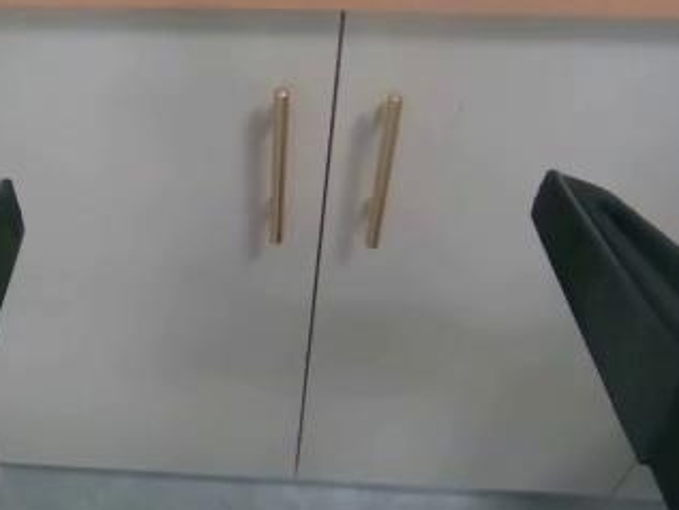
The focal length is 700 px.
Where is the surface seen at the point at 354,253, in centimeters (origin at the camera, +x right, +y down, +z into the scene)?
(1.1, -0.1, 65.7)

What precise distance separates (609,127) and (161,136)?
0.345m

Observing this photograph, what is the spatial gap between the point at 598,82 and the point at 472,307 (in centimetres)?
26.0

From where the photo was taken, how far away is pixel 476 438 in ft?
2.942

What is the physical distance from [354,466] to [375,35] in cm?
62.7

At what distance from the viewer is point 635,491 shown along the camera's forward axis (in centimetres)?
98.5

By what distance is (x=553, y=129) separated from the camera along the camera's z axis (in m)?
0.565

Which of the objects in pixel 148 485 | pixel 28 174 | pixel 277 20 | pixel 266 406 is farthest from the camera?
pixel 148 485

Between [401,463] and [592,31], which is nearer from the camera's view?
[592,31]

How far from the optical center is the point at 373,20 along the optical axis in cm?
48.6

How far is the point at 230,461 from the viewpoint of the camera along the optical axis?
3.064 ft

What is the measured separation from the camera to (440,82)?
0.528 meters

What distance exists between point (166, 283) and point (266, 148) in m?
0.195

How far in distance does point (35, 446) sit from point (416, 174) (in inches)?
25.16

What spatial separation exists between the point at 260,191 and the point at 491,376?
1.177 feet

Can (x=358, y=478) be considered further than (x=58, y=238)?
Yes

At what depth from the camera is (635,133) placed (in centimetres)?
57.3

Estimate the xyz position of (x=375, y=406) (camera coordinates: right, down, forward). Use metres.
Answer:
(0.038, 0.175, 0.842)

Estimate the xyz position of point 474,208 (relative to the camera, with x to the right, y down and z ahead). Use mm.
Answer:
(111, -40, 622)

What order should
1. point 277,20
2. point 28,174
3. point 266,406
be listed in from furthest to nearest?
1. point 266,406
2. point 28,174
3. point 277,20

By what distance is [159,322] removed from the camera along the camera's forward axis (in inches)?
28.34

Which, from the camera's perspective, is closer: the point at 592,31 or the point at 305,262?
the point at 592,31

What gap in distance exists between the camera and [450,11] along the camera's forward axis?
18.90 inches
